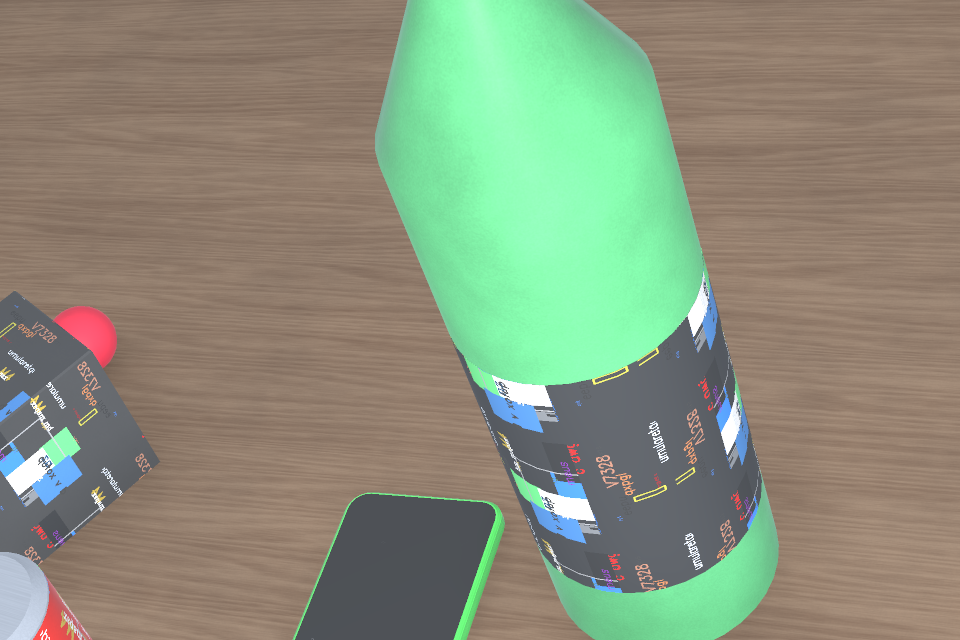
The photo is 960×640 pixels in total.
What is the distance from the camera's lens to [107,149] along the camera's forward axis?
1.026 meters

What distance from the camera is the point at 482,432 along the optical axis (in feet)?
2.671

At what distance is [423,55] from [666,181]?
8.8cm

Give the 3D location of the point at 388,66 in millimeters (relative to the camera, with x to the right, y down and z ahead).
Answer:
(-48, -133, 1008)

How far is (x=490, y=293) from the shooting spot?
582 mm

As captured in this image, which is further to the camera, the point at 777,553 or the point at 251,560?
the point at 251,560

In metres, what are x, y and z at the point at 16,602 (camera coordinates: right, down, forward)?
(-0.153, 0.094, 0.636)

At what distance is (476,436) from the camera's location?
814mm

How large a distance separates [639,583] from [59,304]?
0.388m

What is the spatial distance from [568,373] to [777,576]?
0.550 ft

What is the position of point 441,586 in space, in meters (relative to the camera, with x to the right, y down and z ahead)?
(-0.015, 0.105, 0.753)

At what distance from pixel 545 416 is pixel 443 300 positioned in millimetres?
52

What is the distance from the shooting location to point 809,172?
0.868m

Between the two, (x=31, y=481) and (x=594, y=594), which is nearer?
(x=594, y=594)

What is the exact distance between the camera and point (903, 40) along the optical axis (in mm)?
912

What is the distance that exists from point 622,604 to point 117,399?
0.252m

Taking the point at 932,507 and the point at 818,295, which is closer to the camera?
the point at 932,507

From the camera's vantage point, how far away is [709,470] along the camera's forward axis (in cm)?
65.7

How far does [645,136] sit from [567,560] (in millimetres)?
188

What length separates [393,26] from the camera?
1031 mm

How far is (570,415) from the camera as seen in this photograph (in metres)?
0.618
